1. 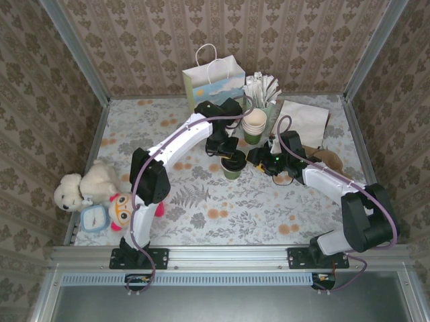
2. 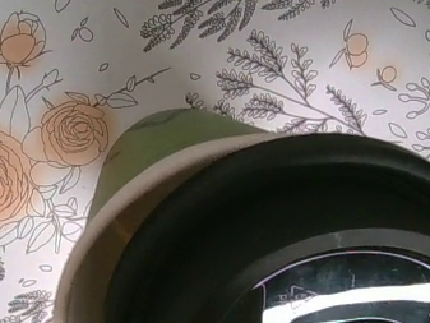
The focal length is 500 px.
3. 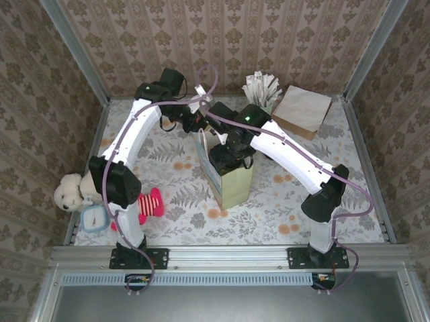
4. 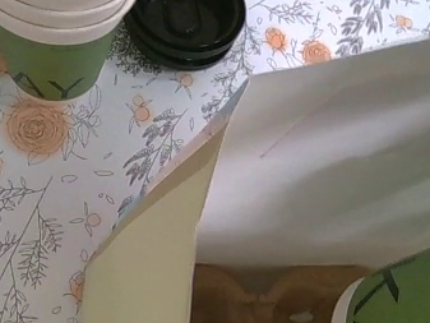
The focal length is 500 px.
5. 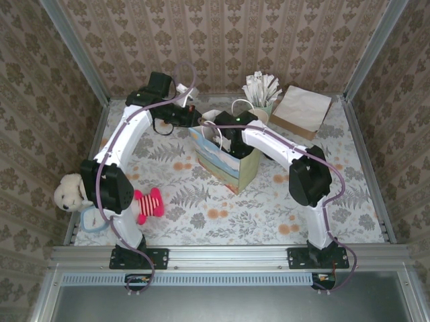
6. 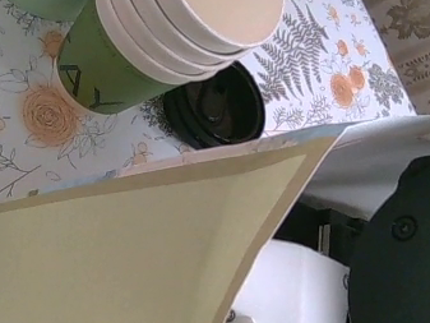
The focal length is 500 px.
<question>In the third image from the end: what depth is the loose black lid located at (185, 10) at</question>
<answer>approx. 40 centimetres</answer>
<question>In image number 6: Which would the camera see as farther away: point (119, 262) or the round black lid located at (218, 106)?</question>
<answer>the round black lid located at (218, 106)</answer>
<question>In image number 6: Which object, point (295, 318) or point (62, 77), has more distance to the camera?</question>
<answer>point (62, 77)</answer>
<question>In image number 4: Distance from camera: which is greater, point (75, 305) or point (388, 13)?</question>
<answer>point (388, 13)</answer>
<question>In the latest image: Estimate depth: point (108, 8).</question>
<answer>approx. 27 centimetres</answer>
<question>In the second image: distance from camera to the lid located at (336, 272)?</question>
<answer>approx. 9 centimetres</answer>
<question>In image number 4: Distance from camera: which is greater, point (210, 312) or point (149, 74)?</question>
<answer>point (149, 74)</answer>
